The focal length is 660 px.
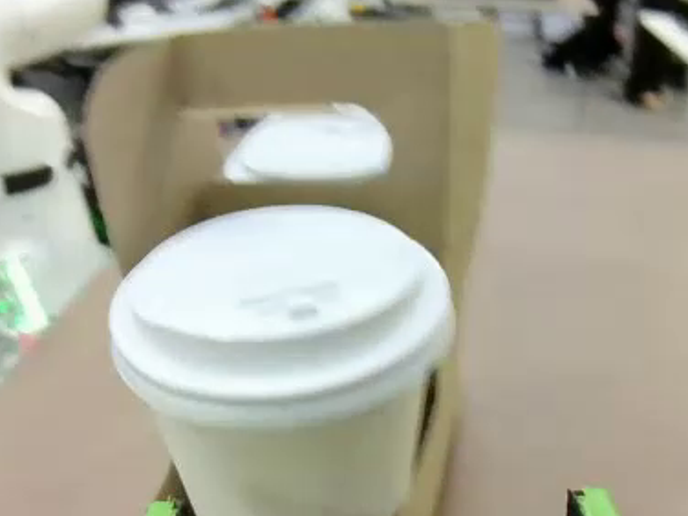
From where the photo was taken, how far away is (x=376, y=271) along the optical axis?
16.3 centimetres

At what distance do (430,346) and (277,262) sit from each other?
4.3 cm

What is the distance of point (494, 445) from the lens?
0.338m

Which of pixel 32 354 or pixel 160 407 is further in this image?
pixel 32 354

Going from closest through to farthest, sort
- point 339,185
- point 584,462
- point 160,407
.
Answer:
point 160,407
point 339,185
point 584,462

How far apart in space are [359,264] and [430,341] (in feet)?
0.086

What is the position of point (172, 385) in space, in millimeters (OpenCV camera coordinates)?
(-38, 28, 144)

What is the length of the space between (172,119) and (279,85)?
35 millimetres

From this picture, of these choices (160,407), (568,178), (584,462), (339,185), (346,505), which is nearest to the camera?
(160,407)

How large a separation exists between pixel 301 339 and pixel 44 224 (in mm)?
607

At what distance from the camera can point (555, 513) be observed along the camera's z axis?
0.295 m

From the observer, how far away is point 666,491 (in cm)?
29.8

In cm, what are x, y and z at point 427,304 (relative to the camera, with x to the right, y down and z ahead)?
(2.0, 1.1, 16.3)

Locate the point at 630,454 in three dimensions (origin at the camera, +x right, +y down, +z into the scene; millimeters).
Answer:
(154, 102, 324)

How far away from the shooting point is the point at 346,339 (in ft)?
0.482

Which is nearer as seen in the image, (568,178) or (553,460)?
(553,460)

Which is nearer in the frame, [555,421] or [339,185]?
[339,185]

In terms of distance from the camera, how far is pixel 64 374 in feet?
1.351

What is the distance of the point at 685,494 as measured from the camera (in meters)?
0.294

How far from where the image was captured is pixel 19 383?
0.406 m

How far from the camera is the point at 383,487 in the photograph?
180mm

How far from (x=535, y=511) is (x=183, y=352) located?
223 millimetres

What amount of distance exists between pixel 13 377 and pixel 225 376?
337 mm
